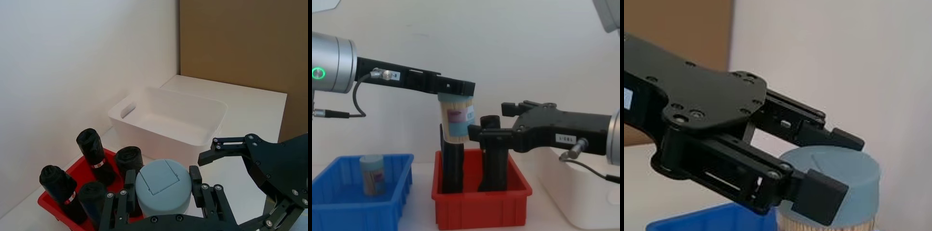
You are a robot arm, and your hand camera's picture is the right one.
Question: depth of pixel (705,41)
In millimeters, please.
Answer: ~894 millimeters

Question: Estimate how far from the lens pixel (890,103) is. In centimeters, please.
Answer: ~63.8 centimeters

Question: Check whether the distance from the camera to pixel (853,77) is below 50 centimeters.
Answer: no

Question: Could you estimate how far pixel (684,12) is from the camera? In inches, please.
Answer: ~33.5 inches

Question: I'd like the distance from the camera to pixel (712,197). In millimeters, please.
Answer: ~688 millimeters

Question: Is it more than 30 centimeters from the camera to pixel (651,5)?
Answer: yes

